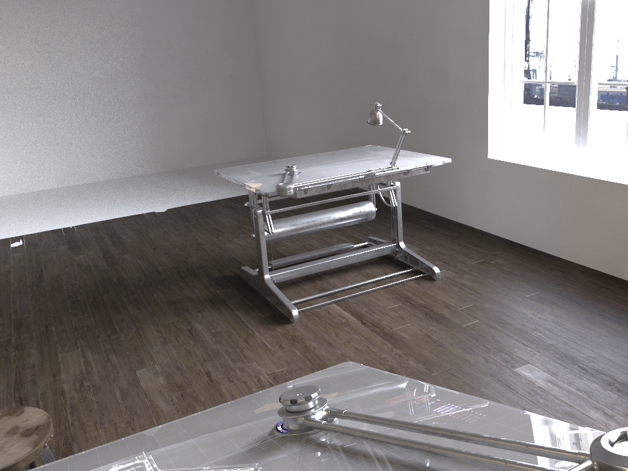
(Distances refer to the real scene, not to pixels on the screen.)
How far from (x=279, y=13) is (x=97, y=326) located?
505 centimetres

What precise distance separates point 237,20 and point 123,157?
2.42 meters

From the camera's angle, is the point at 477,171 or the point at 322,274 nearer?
the point at 322,274

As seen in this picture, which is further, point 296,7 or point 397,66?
point 296,7

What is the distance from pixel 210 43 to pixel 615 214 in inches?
229

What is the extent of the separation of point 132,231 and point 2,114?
2919mm

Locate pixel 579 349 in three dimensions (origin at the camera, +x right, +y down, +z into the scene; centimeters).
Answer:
(130, 56, 289)

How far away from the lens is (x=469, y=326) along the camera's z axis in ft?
10.5

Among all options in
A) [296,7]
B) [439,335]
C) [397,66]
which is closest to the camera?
[439,335]

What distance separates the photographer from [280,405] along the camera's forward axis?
4.76 ft

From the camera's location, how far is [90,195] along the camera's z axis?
6815 mm

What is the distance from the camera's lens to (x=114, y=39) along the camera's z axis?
7186 mm

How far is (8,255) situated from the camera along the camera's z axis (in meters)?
4.88

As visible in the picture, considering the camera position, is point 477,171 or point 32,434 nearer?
point 32,434

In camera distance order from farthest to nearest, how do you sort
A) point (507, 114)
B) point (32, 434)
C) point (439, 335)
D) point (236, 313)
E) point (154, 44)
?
1. point (154, 44)
2. point (507, 114)
3. point (236, 313)
4. point (439, 335)
5. point (32, 434)

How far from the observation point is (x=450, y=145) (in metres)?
4.80

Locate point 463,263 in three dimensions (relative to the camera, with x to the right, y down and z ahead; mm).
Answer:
(1035, 194, 4041)

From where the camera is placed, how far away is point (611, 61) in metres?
7.32

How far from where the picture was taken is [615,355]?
9.24 ft

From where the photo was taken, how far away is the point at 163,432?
4.73 ft

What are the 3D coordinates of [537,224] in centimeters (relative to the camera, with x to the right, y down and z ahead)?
(160, -8, 415)

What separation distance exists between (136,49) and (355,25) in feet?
10.3

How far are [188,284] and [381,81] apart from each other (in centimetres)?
279
